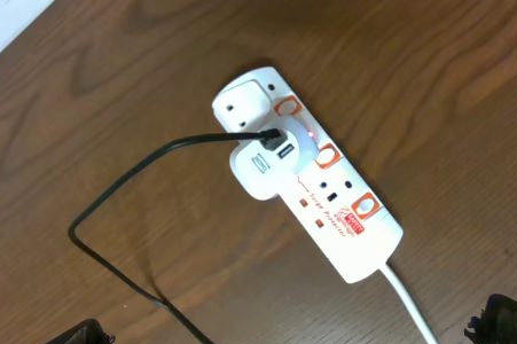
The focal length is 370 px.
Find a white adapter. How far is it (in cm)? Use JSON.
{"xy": [300, 171], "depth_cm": 32.2}
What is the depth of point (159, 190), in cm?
37.0
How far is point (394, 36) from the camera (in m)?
0.33
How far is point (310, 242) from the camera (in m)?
0.34
